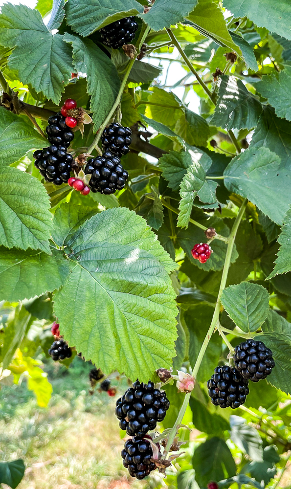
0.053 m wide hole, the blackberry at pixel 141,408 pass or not Yes.
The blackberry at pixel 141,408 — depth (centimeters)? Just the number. 23.0
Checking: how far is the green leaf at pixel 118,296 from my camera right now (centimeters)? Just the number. 22.9
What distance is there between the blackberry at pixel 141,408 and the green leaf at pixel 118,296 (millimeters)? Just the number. 49
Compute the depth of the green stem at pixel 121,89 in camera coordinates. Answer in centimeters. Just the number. 26.1
